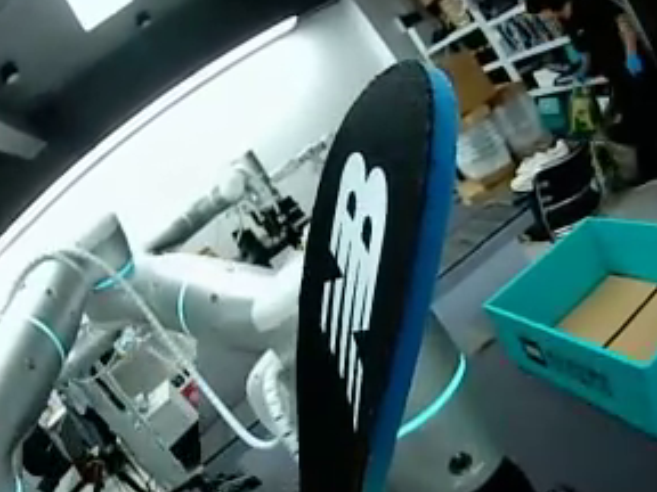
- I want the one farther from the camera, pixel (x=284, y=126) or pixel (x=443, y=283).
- pixel (x=284, y=126)
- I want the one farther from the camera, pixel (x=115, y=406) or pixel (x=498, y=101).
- pixel (x=498, y=101)
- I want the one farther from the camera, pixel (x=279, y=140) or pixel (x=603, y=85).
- pixel (x=279, y=140)
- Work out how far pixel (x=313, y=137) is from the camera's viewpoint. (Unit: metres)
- approx. 4.87 meters
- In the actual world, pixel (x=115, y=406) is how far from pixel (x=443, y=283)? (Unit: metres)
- approx. 1.54 meters
